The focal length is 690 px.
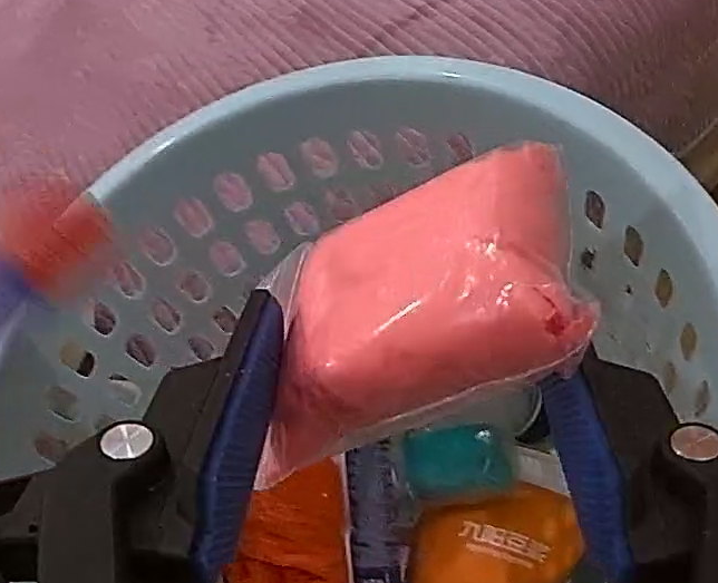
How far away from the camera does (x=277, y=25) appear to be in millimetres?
572

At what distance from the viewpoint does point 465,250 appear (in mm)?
104

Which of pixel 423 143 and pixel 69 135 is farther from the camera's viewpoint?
pixel 69 135

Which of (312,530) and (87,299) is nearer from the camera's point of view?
(87,299)

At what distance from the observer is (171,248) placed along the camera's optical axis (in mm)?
289

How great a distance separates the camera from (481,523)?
32.7cm

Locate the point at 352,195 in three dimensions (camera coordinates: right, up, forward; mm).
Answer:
(-3, 42, 303)

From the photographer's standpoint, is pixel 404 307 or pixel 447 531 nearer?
pixel 404 307

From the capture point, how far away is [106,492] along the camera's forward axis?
0.079 m

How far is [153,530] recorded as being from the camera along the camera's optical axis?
0.079 m

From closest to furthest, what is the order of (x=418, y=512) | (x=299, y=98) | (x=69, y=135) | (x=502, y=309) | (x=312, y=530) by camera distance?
(x=502, y=309) < (x=299, y=98) < (x=312, y=530) < (x=418, y=512) < (x=69, y=135)

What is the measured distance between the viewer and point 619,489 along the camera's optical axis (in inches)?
3.11

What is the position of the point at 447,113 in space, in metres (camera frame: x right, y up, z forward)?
(0.033, 0.067, 0.253)

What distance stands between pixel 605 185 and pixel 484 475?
161mm

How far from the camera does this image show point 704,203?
0.184 meters

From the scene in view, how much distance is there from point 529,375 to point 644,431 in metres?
0.020

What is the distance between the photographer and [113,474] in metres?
0.082

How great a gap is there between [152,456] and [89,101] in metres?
0.603

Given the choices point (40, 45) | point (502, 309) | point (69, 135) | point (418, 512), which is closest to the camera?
point (502, 309)

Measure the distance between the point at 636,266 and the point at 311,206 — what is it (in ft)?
0.474

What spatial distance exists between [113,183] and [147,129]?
0.314 metres

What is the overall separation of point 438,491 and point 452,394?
0.241m

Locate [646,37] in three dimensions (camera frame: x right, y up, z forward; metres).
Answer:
(0.232, 0.198, 0.492)
